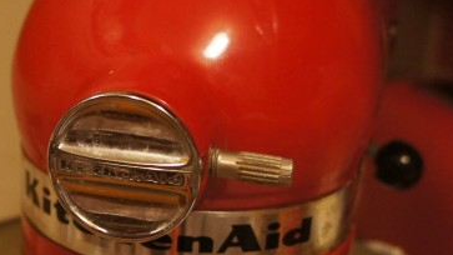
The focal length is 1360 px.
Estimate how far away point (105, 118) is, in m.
0.37
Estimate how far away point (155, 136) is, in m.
0.36
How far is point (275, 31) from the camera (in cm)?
38.1
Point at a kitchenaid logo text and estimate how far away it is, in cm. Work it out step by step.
Pixel: (199, 235)
Edge pixels: (28, 219), (342, 240)
Apparent size = √((342 − 28)² + (240 − 219)²) = 315 px
Physical size ≈ 9.2 cm
Distance = focal length × physical size ÷ apparent size = 1360 × 9.2 ÷ 315 = 39.7 cm
